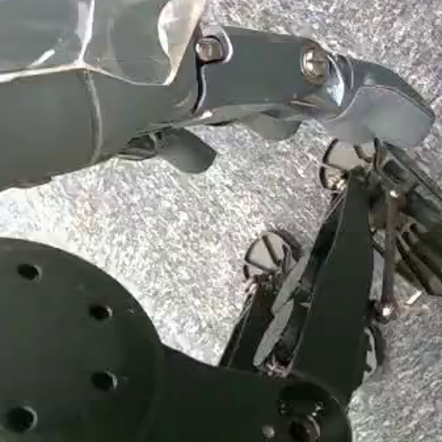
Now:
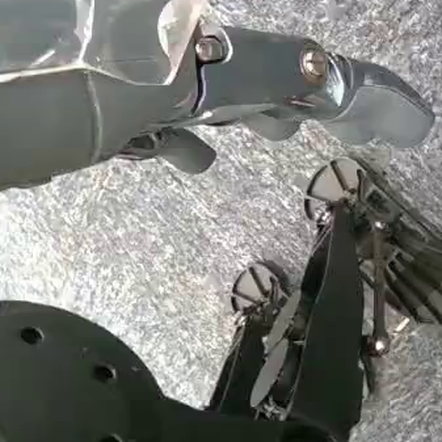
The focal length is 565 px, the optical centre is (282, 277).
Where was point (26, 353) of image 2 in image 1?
[23, 288]
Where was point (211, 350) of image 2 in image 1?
[222, 319]
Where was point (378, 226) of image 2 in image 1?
[393, 195]
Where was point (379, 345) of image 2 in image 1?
[387, 311]
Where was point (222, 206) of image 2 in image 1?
[237, 173]
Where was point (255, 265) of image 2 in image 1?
[268, 234]
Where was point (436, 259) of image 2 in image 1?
out of view
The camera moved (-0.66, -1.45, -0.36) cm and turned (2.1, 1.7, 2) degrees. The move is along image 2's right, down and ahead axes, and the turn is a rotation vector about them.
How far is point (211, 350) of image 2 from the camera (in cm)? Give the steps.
Match in image 1: (222, 319)
Lens distortion: small
Corrected for the turn = (222, 319) rotated by (-2.1, -1.7, -2) degrees = (207, 342)
Shift in y = 342 − 350 = -8 px, too small to triangulate
Depth ≈ 89.0 cm
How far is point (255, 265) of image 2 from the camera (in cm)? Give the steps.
Match in image 1: (268, 234)
Lens distortion: small
Corrected for the turn = (268, 234) rotated by (-2.1, -1.7, -2) degrees = (250, 256)
Shift in y = 256 − 265 = -9 px, too small to triangulate
Depth ≈ 77.9 cm
